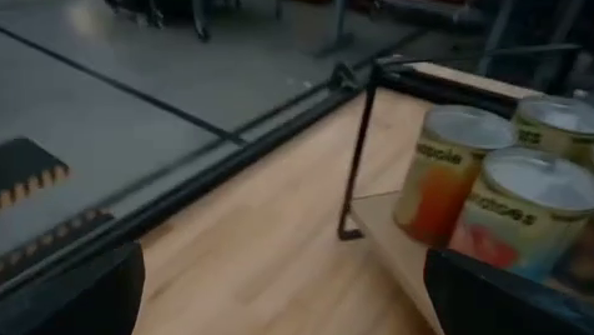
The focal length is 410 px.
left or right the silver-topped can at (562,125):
right
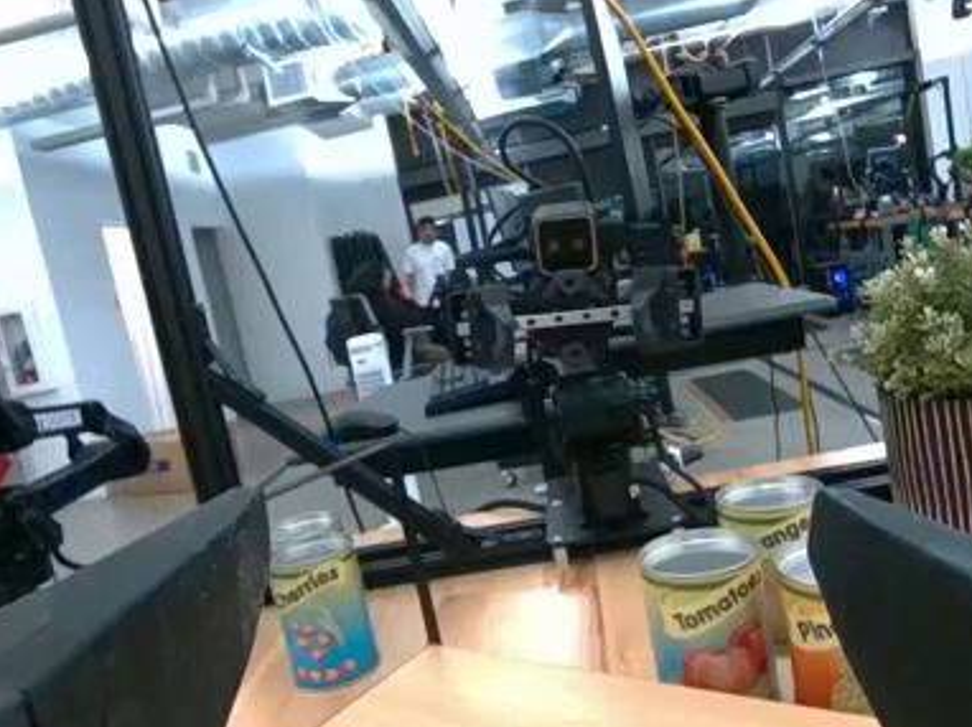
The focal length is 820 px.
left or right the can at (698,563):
right
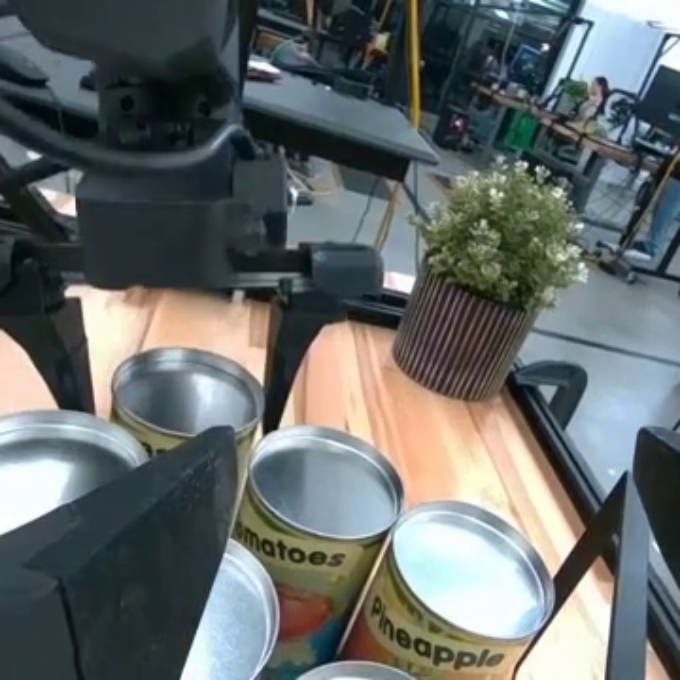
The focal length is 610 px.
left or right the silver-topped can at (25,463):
left
